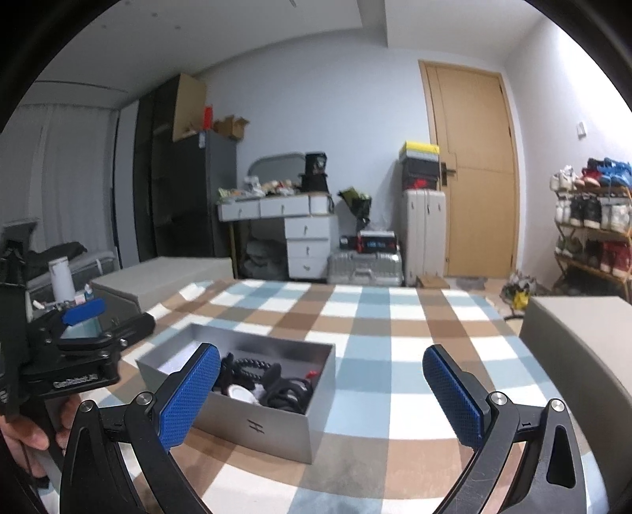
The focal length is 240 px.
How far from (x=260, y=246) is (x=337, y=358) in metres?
1.888

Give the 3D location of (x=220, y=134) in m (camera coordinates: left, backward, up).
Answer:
(0.947, -1.832, 1.294)

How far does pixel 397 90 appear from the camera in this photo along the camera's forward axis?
1.671 m

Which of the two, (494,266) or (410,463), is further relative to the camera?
(494,266)

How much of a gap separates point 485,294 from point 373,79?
2.107 meters

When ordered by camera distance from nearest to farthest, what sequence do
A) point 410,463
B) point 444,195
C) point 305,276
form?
point 410,463
point 444,195
point 305,276

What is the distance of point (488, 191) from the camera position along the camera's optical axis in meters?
1.734

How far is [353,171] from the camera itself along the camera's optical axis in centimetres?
198.0

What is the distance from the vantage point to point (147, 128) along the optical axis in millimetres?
1855

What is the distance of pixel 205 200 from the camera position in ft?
6.022

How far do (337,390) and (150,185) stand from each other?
2.820 metres

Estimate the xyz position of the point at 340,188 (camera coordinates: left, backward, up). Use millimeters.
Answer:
(-152, -2048, 758)

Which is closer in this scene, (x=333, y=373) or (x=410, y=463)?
(x=410, y=463)

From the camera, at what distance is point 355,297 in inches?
20.37

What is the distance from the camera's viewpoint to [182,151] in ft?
5.783

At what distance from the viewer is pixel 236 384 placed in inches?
8.67

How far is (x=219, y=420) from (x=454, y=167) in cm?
228.9
